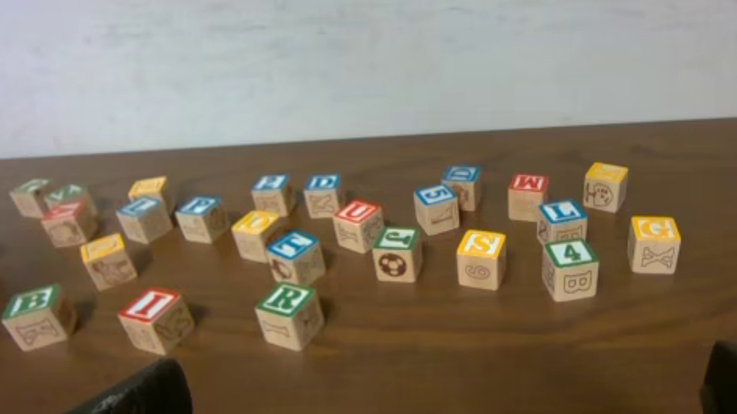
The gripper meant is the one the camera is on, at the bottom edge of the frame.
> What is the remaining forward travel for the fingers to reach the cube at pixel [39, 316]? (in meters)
0.210
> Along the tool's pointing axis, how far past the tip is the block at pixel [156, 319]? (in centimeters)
19.6
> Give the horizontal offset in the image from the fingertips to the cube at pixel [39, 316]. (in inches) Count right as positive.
-10.7
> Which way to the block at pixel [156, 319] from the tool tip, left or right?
left
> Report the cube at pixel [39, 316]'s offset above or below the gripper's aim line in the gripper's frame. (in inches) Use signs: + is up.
-5.4
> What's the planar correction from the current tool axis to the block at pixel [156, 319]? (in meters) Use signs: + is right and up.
-0.182, -0.128
